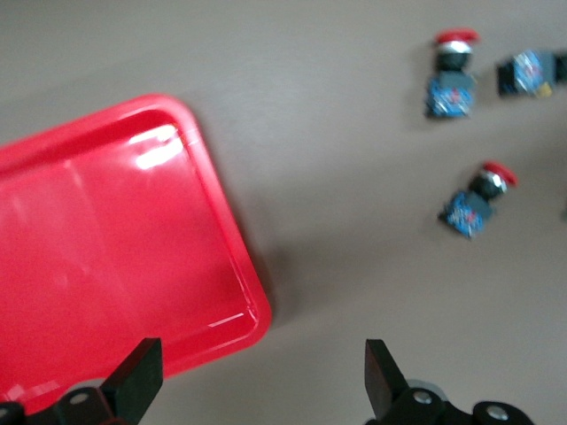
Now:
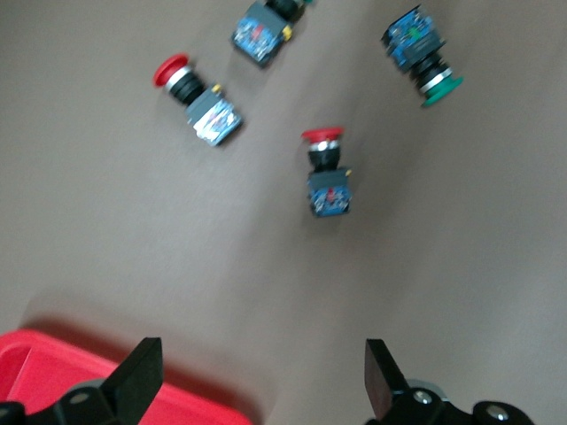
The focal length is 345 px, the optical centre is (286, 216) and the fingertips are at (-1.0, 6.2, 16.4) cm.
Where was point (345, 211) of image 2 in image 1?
[470, 238]
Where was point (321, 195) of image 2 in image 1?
[464, 210]
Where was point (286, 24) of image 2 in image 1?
[550, 83]
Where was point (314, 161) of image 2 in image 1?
[476, 183]
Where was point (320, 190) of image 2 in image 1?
[467, 206]
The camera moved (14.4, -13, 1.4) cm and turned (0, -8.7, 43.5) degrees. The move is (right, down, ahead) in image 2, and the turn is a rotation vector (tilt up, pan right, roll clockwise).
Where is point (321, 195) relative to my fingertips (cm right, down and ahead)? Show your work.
Same point in image 1: (464, 210)
Lens distortion: small
Without the rotation = (464, 210) rotated by (0, 8.7, -43.5) degrees = (471, 58)
Parallax in x = 471 − 321 = 150 px
Pixels from centre = 471 − 286 = 185 px
Depth = (focal length × move right − pixels from centre × move ahead) ÷ parallax = (345 × 14.4 − 185 × 1.4) ÷ 150 = (4968 − 259) ÷ 150 = 4709 ÷ 150 = 31.4 cm
Right of the camera = (x − centre x) × depth ÷ focal length = (321 − 286) × 31.4 ÷ 345 = 3.2 cm
Down from the camera = (y − centre y) × depth ÷ focal length = (195 − 216) × 31.4 ÷ 345 = -1.9 cm
From the fingertips = (right, down, depth) − fingertips = (3.2, -1.9, 31.4) − (-1.0, 6.2, 16.4) = (4.2, -8.1, 15.0) cm
If I closed now, would that point be between the fingertips? no
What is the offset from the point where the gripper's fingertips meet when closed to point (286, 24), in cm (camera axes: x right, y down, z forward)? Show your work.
Same point in image 1: (550, 83)
Lens distortion: small
Without the rotation = (550, 83) rotated by (0, 8.7, -43.5) degrees = (446, -111)
Parallax in x = 446 − 286 = 160 px
Pixels from centre = 446 − 286 = 160 px
Depth = (focal length × move right − pixels from centre × move ahead) ÷ parallax = (345 × 14.4 − 160 × 1.4) ÷ 160 = (4968 − 224) ÷ 160 = 4744 ÷ 160 = 29.6 cm
Right of the camera ≈ 0.0 cm
Down from the camera ≈ -16.6 cm
From the fingertips = (right, down, depth) − fingertips = (0.0, -16.6, 29.6) − (-1.0, 6.2, 16.4) = (1.0, -22.8, 13.2) cm
If I closed now, would that point be between the fingertips? no
